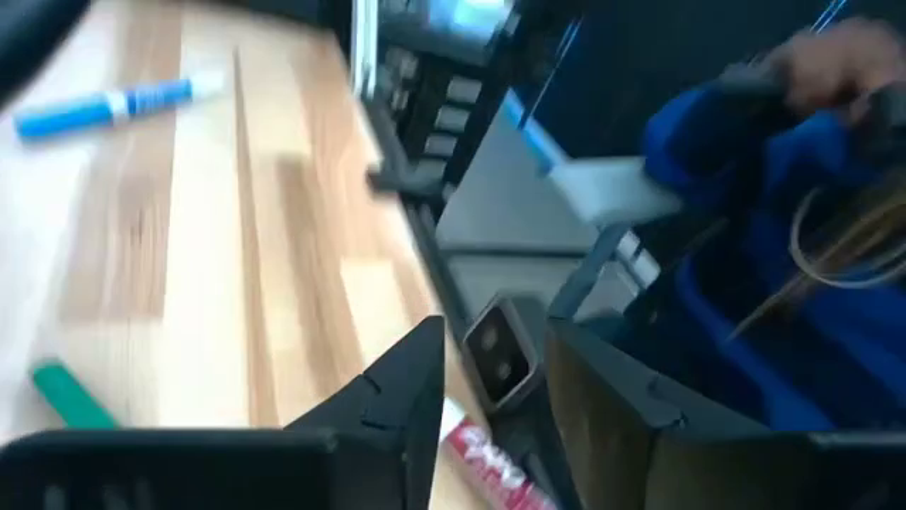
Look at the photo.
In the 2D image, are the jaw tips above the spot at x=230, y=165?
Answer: no
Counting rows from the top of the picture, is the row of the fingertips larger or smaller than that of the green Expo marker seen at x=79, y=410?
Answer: smaller
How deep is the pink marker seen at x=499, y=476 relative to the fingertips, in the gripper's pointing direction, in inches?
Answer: 2.4
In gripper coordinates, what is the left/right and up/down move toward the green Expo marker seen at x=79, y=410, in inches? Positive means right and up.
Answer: -5.8, -2.0
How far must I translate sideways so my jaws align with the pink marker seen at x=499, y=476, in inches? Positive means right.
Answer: 0.3
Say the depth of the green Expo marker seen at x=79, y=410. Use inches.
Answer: 6.5
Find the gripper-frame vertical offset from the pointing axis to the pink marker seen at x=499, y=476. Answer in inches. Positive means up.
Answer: -4.1
